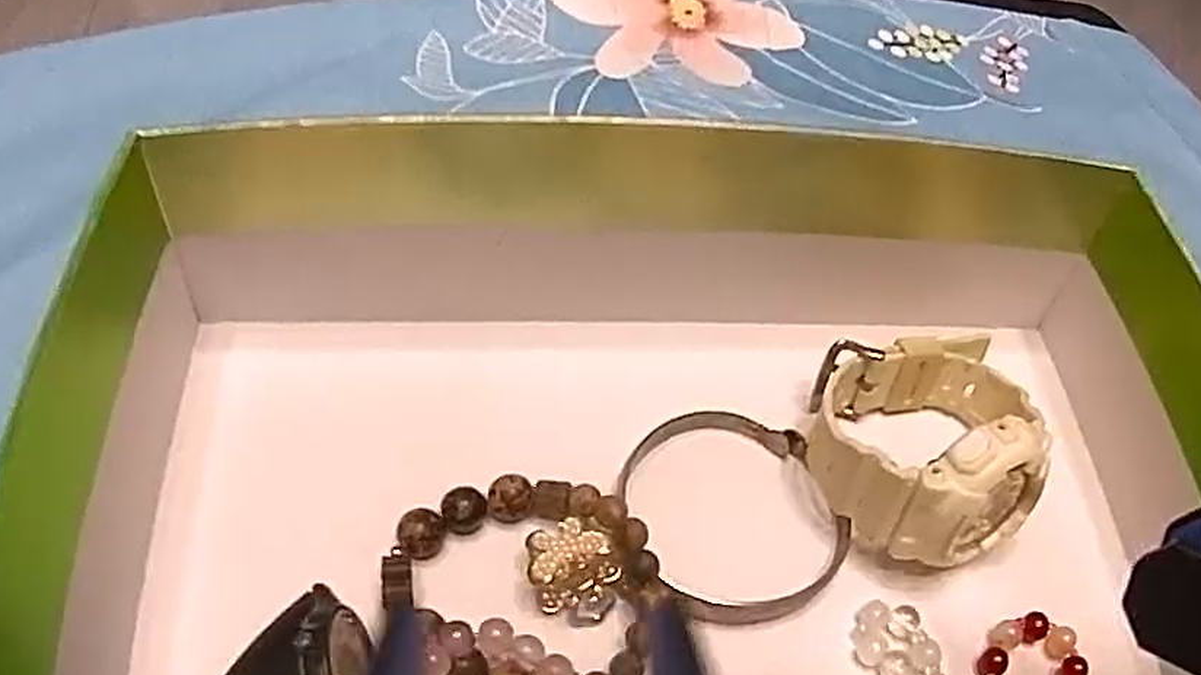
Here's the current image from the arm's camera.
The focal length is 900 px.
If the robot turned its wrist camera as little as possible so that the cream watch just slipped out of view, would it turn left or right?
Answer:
left
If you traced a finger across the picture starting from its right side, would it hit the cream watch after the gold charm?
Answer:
no
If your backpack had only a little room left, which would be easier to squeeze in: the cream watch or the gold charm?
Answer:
the gold charm
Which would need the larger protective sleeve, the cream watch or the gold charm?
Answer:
the cream watch
